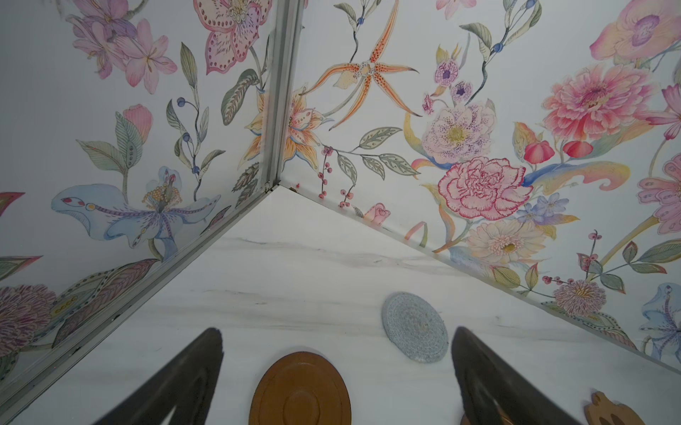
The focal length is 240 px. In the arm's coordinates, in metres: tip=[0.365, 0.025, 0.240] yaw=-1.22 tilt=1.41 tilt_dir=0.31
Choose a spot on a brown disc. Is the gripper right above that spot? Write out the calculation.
Brown disc: at (301, 391)
Spot straight below the gripper: below the picture
Offset right in the picture ~ 0.021 m
Offset up in the picture ~ 0.058 m
Picture right, in the arm's axes = (cos(yaw), sin(yaw)) = (cos(-1.22), sin(-1.22)) = (0.344, -0.939)
Picture up, in the arm's axes = (-sin(yaw), cos(yaw)) = (0.939, 0.344)
Move = offset right * picture right + offset up * picture up = 0.021 * (0.344, -0.939) + 0.058 * (0.939, 0.344) = (0.062, 0.000) m
New position = tip + move = (0.365, 0.025) + (0.062, 0.000) = (0.427, 0.025) m
Length of the move = sqrt(0.062**2 + 0.000**2) = 0.062 m
Lined up (within 0.02 m)? 0.062 >= 0.02, so no
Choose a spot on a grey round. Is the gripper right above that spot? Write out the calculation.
Grey round: at (415, 328)
Spot straight below the gripper: below the picture
Offset right in the picture ~ 0.191 m
Offset up in the picture ~ 0.150 m
Picture right, in the arm's axes = (cos(yaw), sin(yaw)) = (cos(-1.22), sin(-1.22)) = (0.344, -0.939)
Picture up, in the arm's axes = (-sin(yaw), cos(yaw)) = (0.939, 0.344)
Move = offset right * picture right + offset up * picture up = 0.191 * (0.344, -0.939) + 0.150 * (0.939, 0.344) = (0.207, -0.128) m
New position = tip + move = (0.365, 0.025) + (0.207, -0.128) = (0.572, -0.103) m
Length of the move = sqrt(0.207**2 + (-0.128)**2) = 0.243 m
Lined up (within 0.02 m)? 0.243 >= 0.02, so no
